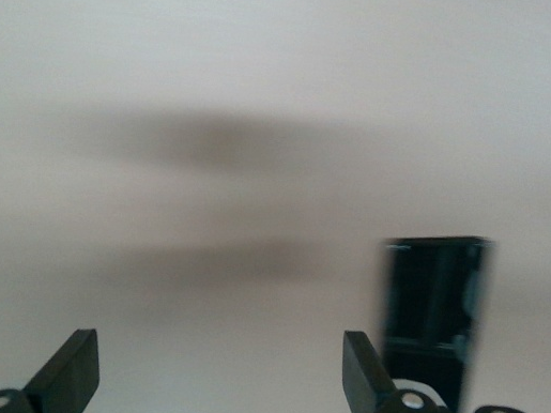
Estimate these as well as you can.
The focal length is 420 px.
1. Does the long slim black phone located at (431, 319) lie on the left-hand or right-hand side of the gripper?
right
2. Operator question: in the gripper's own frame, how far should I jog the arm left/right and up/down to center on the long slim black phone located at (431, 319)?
right 12.6 cm and down 3.2 cm
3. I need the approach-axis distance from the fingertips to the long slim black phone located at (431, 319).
about 9.3 cm
